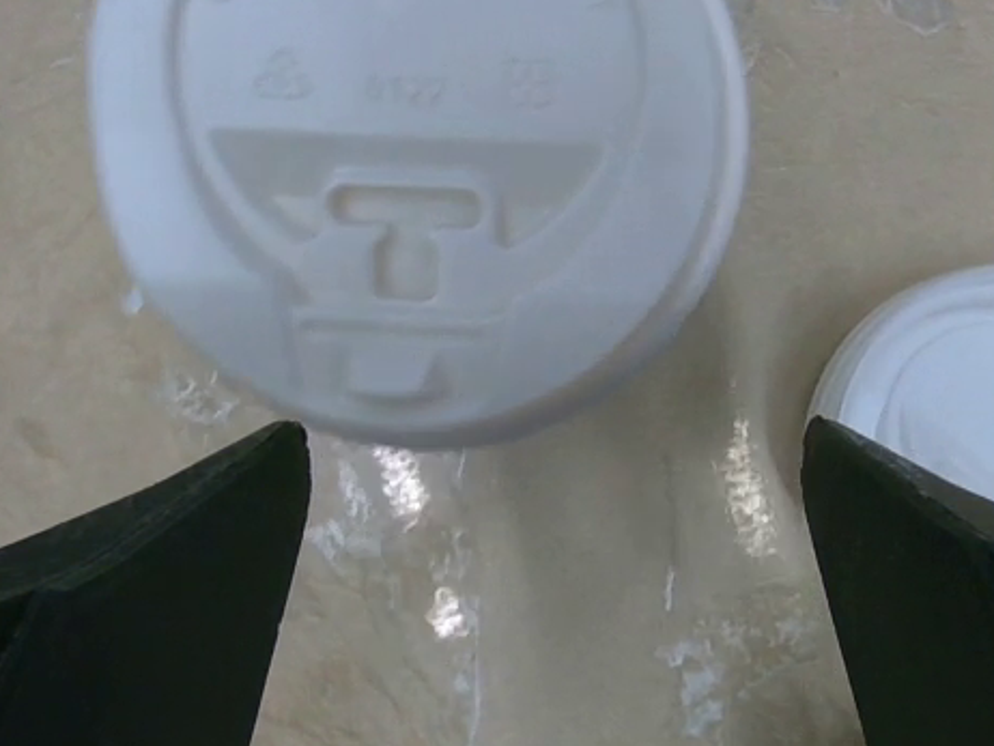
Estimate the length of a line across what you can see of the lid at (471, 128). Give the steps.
Actual size ≈ 8.4 cm
Edge pixels: (91, 128), (747, 128)
Apparent size = 747 - 91 = 656 px
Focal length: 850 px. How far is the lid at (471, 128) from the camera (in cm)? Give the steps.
Distance from the camera = focal length * actual size / apparent size = 850 * 8.4 / 656 = 10.9 cm
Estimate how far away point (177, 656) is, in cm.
9.8
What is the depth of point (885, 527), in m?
0.110
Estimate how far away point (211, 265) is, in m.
0.106
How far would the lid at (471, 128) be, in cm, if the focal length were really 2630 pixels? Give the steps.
Distance from the camera = focal length * actual size / apparent size = 2630 * 8.4 / 656 = 33.7 cm
